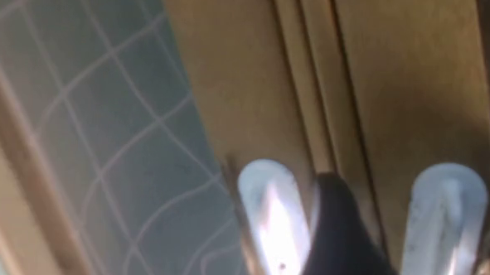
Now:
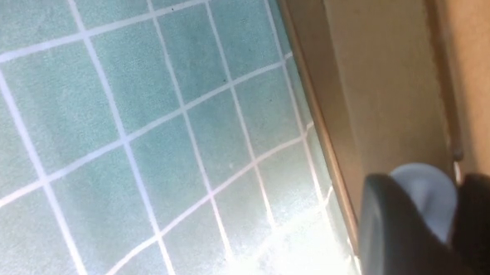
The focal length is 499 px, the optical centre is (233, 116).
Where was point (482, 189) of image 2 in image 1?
on the gripper
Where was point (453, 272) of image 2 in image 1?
on the gripper
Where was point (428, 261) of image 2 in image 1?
on the gripper
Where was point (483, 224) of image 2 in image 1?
on the gripper
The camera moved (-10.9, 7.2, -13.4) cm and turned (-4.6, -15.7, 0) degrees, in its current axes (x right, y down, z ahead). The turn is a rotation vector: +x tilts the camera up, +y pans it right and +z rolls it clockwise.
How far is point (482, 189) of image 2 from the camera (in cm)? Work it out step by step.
In image 1: it moves with the camera, so can't triangulate
Depth ≈ 10.4 cm
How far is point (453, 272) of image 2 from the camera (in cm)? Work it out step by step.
In image 1: it moves with the camera, so can't triangulate
Depth ≈ 7.2 cm
